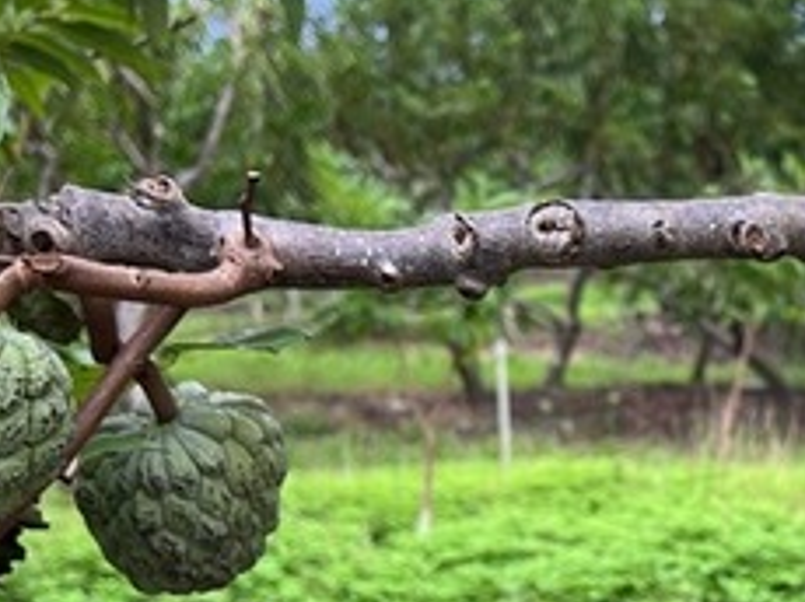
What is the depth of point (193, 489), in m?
0.865
